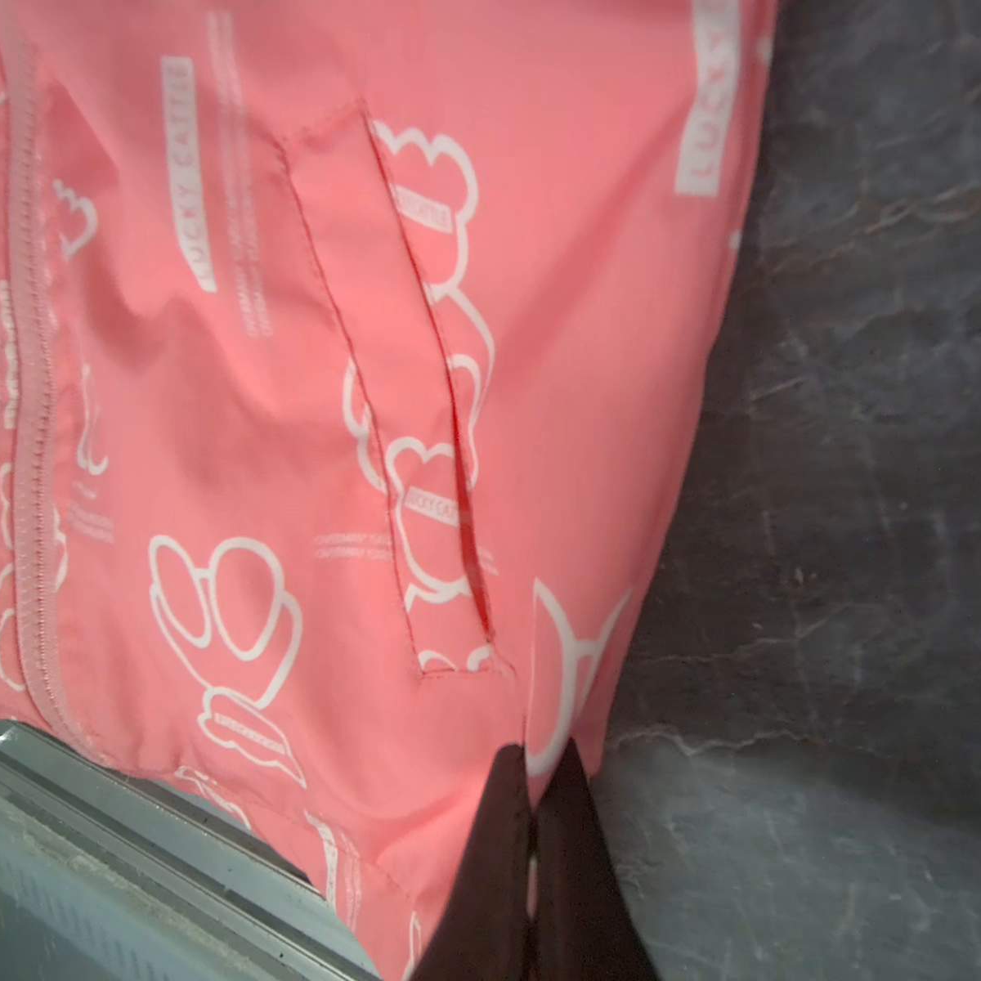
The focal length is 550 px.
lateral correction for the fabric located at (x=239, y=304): left
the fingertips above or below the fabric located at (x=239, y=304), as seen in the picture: below
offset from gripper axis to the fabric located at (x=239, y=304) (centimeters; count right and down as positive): [-6.2, -6.7]
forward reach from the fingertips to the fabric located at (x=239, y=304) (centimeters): 5.5
